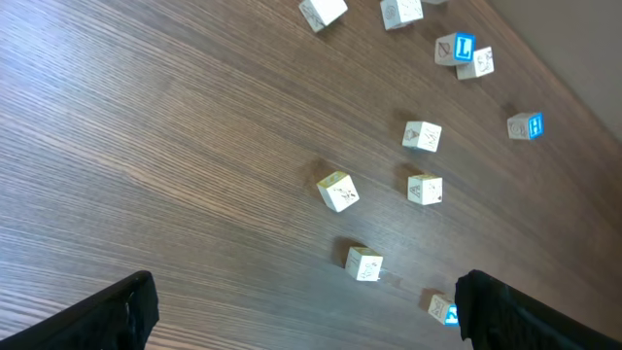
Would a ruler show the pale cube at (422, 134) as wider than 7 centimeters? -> no
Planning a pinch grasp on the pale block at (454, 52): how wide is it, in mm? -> That'd be about 44 millimeters.
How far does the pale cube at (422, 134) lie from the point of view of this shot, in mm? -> The pale cube at (422, 134) sits about 361 millimeters away.
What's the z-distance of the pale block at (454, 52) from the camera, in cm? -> Estimated at 36.1 centimeters.
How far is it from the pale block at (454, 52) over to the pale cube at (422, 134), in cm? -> Around 10.2 centimeters.
